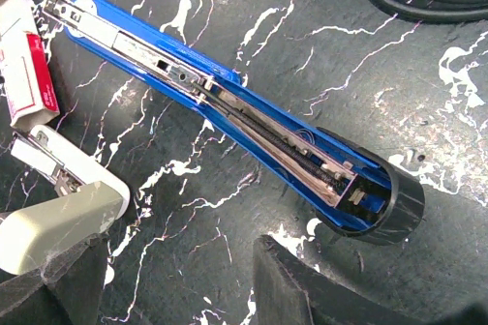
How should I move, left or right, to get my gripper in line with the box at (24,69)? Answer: Left.
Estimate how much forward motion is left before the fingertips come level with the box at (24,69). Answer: Around 19 cm.
